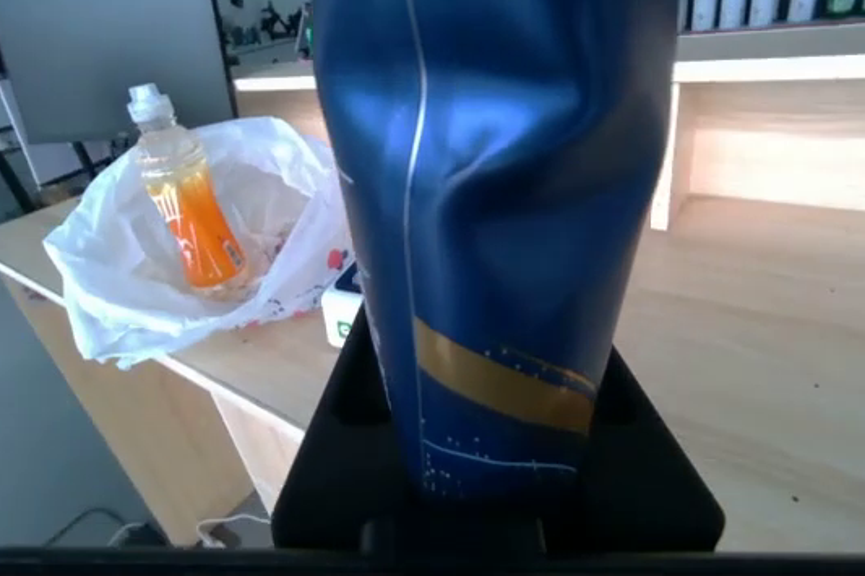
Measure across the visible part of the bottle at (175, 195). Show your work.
Actual span ≈ 6.2 cm
Edges: (155, 204), (211, 181)
Span in pixels = √((211 - 155)² + (204 - 181)²) = 61 px
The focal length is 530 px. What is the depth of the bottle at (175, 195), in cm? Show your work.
Distance from the camera = focal length · actual span / span in pixels = 530 · 6.2 / 61 = 53.9 cm
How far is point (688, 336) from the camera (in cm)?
42.3
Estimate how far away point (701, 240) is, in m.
0.534
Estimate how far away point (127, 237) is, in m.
0.580
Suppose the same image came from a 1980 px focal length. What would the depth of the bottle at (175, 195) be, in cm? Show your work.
Distance from the camera = focal length · actual span / span in pixels = 1980 · 6.2 / 61 = 201.2 cm
